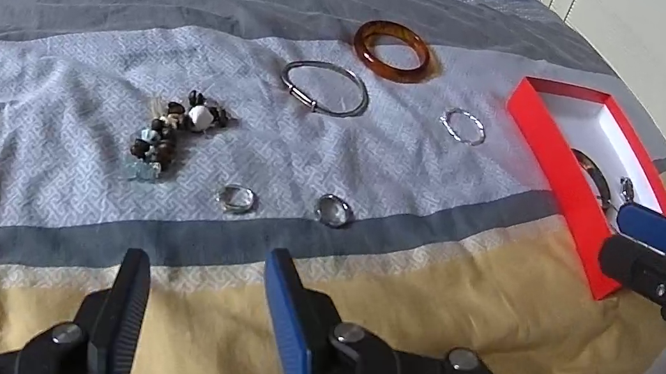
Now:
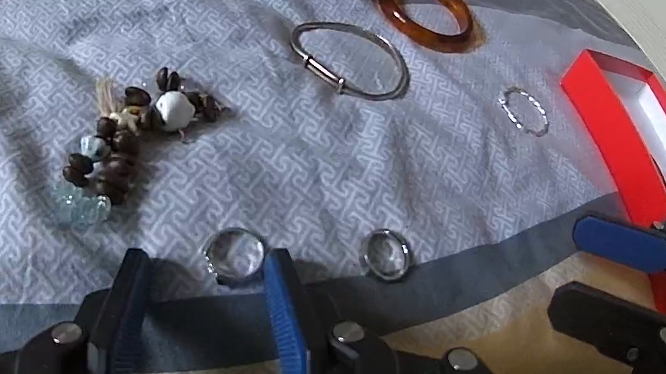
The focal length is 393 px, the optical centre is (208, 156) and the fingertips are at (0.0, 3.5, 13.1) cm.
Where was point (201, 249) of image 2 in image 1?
[215, 195]
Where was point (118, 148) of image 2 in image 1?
[165, 137]
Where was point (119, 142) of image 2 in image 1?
[166, 133]
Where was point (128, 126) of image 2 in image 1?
[171, 125]
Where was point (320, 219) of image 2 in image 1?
[289, 186]
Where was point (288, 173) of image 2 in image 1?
[271, 159]
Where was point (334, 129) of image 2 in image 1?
[304, 134]
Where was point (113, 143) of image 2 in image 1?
[162, 134]
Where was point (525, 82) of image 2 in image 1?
[469, 104]
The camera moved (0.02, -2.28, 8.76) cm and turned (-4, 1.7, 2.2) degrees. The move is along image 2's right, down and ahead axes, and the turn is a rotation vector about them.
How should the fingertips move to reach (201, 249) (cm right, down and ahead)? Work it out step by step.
Same point in image 1: (215, 195)
Lens distortion: small
With the camera's turn undone = (215, 195) rotated by (4, -1.7, -2.2) degrees = (204, 167)
Disparity in y = 167 - 249 = -82 px
Pixels from centre = 167 - 156 = 11 px
Depth = (focal length × move down - pixels from centre × move ahead) / disparity = (393 × (-2.28) - 11 × 8.76) / (-82) = (-896.04 - 96.36) / (-82) = -992.4 / (-82) = 12.1 cm
Right of the camera = (x - centre x) × depth / focal length = (201 - 208) × 12.1 / 393 = -0.2 cm
Down from the camera = (y - centre y) × depth / focal length = (249 - 156) × 12.1 / 393 = 2.9 cm
From the fingertips = (right, down, depth) - fingertips = (-0.2, 2.9, 12.1) - (0.0, 3.5, 13.1) = (-0.2, -0.6, -1.0) cm
Would closing now pinch that exact spot? yes
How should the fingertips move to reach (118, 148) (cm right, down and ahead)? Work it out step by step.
Same point in image 1: (165, 137)
Lens distortion: small
With the camera's turn undone = (165, 137) rotated by (4, -1.7, -2.2) degrees = (152, 111)
Disparity in y = 111 - 148 = -37 px
Pixels from centre = 111 - 156 = -45 px
Depth = (focal length × move down - pixels from centre × move ahead) / disparity = (393 × (-2.28) - (-45) × 8.76) / (-37) = (-896.04 - (-394.2)) / (-37) = -501.84 / (-37) = 13.6 cm
Right of the camera = (x - centre x) × depth / focal length = (118 - 208) × 13.6 / 393 = -3.1 cm
Down from the camera = (y - centre y) × depth / focal length = (148 - 156) × 13.6 / 393 = -0.3 cm
From the fingertips = (right, down, depth) - fingertips = (-3.1, -0.3, 13.6) - (0.0, 3.5, 13.1) = (-3.1, -3.8, 0.5) cm
Would closing now pinch that exact spot? no
